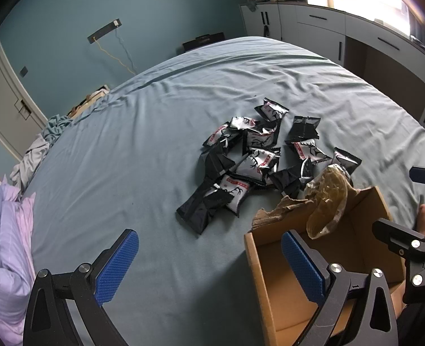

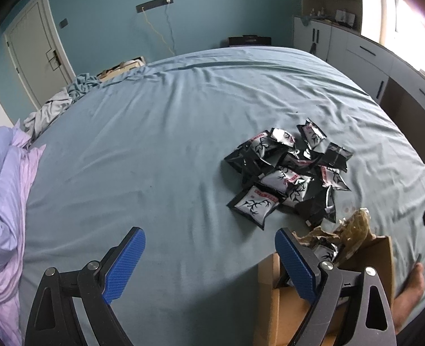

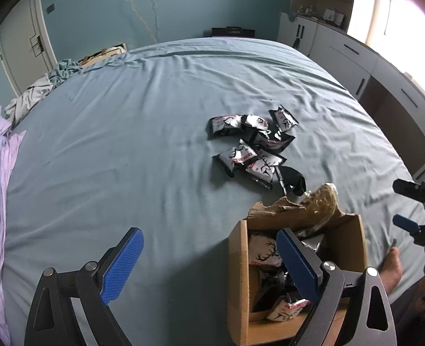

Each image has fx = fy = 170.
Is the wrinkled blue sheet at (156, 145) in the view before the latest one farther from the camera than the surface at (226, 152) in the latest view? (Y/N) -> Y
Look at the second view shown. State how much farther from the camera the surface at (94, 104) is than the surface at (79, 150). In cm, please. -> 17.5
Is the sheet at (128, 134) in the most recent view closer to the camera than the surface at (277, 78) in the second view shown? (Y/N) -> Y
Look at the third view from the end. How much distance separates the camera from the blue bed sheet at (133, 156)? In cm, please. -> 36.5
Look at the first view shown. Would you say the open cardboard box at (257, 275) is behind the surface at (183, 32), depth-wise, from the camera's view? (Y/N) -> N
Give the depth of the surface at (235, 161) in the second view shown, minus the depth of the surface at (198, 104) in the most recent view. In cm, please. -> -9.5
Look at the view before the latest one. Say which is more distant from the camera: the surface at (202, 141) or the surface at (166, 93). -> surface at (166, 93)
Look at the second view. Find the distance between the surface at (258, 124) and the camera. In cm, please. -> 35.3
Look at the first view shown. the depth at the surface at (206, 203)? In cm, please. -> 23.5
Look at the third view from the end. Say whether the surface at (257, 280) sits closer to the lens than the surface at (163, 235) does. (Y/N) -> Y
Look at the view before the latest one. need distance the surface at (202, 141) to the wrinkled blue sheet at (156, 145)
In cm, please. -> 9.7
